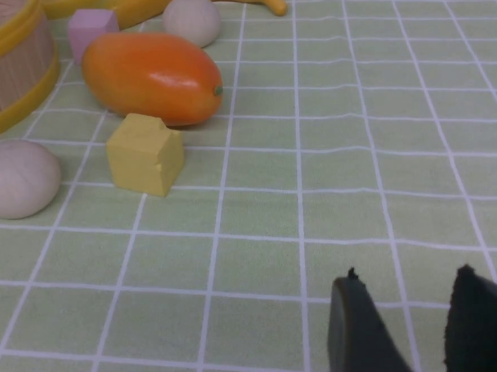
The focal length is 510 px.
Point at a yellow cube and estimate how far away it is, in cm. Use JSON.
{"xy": [145, 147], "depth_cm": 30.0}
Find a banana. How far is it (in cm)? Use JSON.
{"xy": [138, 0], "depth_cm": 48.6}
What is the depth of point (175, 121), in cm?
35.1
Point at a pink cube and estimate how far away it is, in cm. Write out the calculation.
Position in the image: (93, 22)
Endpoints: (70, 45), (109, 10)
Size in the image = √((109 − 70)² + (45 − 10)²) = 52 px
True size ≈ 4.4 cm
Distance from the camera = focal length × true size ÷ size in the image = 510 × 4.4 ÷ 52 = 43.2 cm
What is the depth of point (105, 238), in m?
0.30
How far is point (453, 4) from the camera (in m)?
0.49
